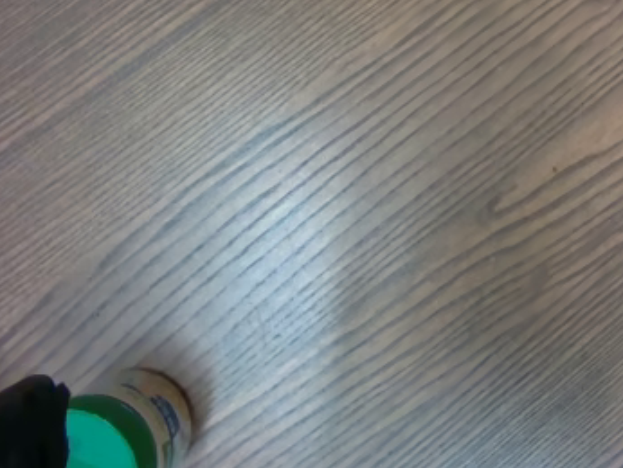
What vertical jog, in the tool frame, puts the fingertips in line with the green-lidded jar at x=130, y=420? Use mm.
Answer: Down by 139 millimeters.
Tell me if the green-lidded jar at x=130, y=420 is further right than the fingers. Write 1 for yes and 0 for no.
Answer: 0
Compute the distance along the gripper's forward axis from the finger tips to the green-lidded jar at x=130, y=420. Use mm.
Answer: 133 millimeters.
